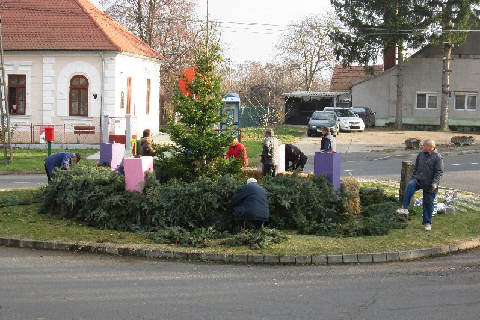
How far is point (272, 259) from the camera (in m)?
9.71
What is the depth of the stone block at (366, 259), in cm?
980.5
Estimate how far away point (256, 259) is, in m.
9.72
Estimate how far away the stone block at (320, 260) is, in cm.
969.5
